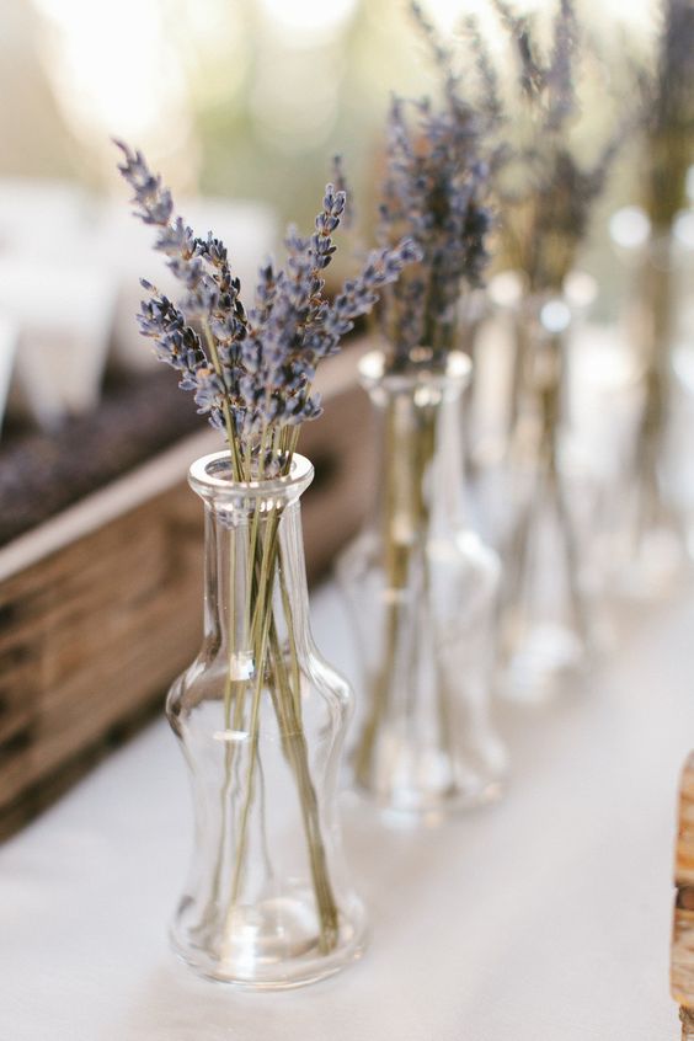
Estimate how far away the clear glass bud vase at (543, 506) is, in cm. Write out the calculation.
Endpoints: (548, 293), (546, 700)
Physical size ≈ 12.9 cm
Size in pixels = √((548 − 546)² + (700 − 293)²) = 407 px
Focal length ≈ 2700 px
Distance from the camera = focal length × physical size / size in pixels = 2700 × 12.9 / 407 = 85.6 cm
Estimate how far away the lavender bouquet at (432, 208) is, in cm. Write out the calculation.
Endpoints: (469, 23), (432, 367)
Physical size ≈ 9.1 cm
Size in pixels = √((469 − 432)² + (367 − 23)²) = 346 px
Distance from the camera = focal length × physical size / size in pixels = 2700 × 9.1 / 346 = 71.0 cm
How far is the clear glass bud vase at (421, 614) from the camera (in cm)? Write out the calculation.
Endpoints: (416, 370), (430, 822)
Physical size ≈ 12.8 cm
Size in pixels = √((430 − 416)² + (822 − 370)²) = 452 px
Distance from the camera = focal length × physical size / size in pixels = 2700 × 12.8 / 452 = 76.5 cm
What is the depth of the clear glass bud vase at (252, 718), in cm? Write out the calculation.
Endpoints: (225, 452), (238, 985)
Physical size ≈ 13.3 cm
Size in pixels = √((238 − 225)² + (985 − 452)²) = 533 px
Distance from the camera = focal length × physical size / size in pixels = 2700 × 13.3 / 533 = 67.4 cm
